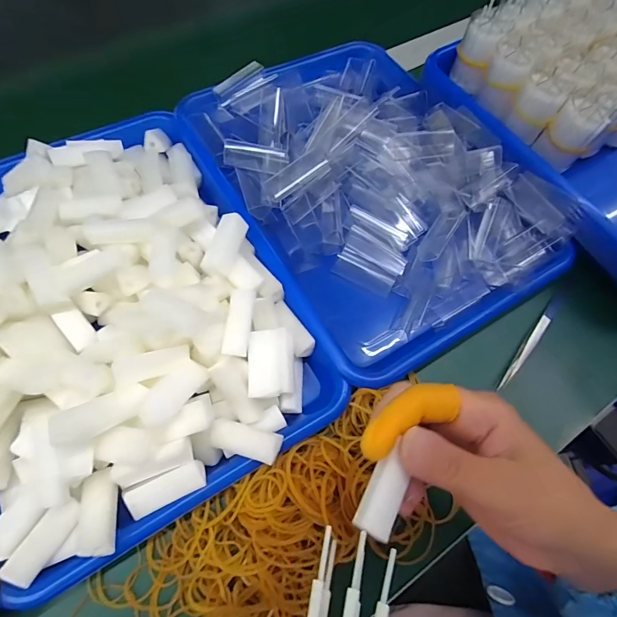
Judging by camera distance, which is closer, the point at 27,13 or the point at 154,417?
the point at 154,417

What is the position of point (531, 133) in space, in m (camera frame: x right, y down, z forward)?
(0.211, -0.166, 0.362)

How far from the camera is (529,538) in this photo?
0.181m

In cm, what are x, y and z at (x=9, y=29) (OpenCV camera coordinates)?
(-41.7, -39.0, 53.3)

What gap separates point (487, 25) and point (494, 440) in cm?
37.5

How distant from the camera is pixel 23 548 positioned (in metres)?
0.212

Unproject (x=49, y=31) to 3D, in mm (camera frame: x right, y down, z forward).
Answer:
(-381, -408, 562)

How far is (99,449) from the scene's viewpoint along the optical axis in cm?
22.6

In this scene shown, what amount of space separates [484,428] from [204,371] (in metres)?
0.172

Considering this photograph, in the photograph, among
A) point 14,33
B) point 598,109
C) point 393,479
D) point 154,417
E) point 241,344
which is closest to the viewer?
point 393,479

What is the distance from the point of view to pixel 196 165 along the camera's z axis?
35.5 centimetres

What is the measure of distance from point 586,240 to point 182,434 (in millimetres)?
367

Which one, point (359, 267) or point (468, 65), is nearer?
point (359, 267)

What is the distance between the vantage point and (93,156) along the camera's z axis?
0.319m

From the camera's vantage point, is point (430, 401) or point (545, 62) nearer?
point (430, 401)

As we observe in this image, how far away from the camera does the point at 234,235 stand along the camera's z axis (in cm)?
28.7

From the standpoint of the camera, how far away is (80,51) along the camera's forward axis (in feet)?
1.962

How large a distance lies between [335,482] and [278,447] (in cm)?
4.3

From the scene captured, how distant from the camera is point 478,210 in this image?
346 millimetres

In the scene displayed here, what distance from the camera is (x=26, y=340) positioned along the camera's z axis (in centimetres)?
25.1

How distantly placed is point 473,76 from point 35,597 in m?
0.542

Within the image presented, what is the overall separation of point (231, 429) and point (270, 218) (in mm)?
180

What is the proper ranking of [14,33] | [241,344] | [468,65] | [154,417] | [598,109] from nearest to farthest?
[154,417]
[241,344]
[598,109]
[468,65]
[14,33]
